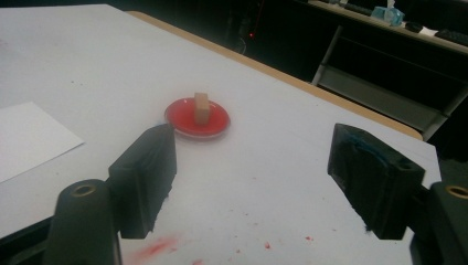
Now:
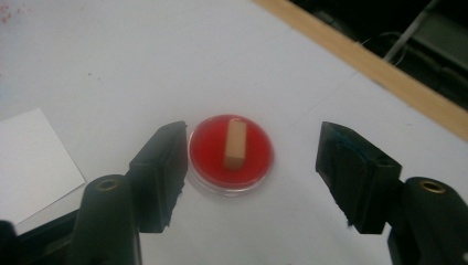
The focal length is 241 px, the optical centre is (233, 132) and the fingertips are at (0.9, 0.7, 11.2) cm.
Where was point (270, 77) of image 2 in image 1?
[218, 81]
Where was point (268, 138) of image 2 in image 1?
[225, 111]
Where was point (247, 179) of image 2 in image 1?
[213, 129]
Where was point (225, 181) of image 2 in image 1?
[197, 132]
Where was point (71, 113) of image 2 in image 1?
[61, 104]
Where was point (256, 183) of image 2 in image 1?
[220, 133]
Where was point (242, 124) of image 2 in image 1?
[205, 93]
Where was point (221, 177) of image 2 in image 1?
[194, 129]
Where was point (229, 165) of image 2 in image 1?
[199, 118]
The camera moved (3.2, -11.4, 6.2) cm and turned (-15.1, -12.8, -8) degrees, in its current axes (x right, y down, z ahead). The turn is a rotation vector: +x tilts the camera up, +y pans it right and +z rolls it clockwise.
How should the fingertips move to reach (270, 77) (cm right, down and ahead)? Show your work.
In image 1: (218, 81)
Lens distortion: small
Without the rotation = (218, 81) rotated by (15.1, 12.8, 8) degrees = (287, 10)
Shift in y = 10 − 77 = -67 px
Pixels from centre = 10 − 132 = -122 px
Depth = (focal length × move down − pixels from centre × move ahead) ÷ shift = (241 × (-11.4) − (-122) × 6.2) ÷ (-67) = (-2747.4 − (-756.4)) ÷ (-67) = -1991 ÷ (-67) = 29.7 cm
Right of the camera = (x − centre x) × depth ÷ focal length = (270 − 233) × 29.7 ÷ 241 = 4.6 cm
Down from the camera = (y − centre y) × depth ÷ focal length = (77 − 132) × 29.7 ÷ 241 = -6.8 cm
Offset = (right, down, depth) − fingertips = (4.6, -6.8, 29.7) − (0.9, 0.7, 11.2) = (3.7, -7.5, 18.5) cm
Is that point where the fingertips would close? no
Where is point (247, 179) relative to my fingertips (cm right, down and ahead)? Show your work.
In image 1: (213, 129)
Lens distortion: small
Without the rotation = (213, 129) rotated by (15.1, 12.8, 8) degrees = (273, 64)
Shift in y = 64 − 179 = -115 px
Pixels from centre = 64 − 132 = -68 px
Depth = (focal length × move down − pixels from centre × move ahead) ÷ shift = (241 × (-11.4) − (-68) × 6.2) ÷ (-115) = (-2747.4 − (-421.6)) ÷ (-115) = -2325.8 ÷ (-115) = 20.2 cm
Right of the camera = (x − centre x) × depth ÷ focal length = (247 − 233) × 20.2 ÷ 241 = 1.2 cm
Down from the camera = (y − centre y) × depth ÷ focal length = (179 − 132) × 20.2 ÷ 241 = 3.9 cm
Offset = (right, down, depth) − fingertips = (1.2, 3.9, 20.2) − (0.9, 0.7, 11.2) = (0.3, 3.2, 9.0) cm
Is that point where the fingertips would close? no
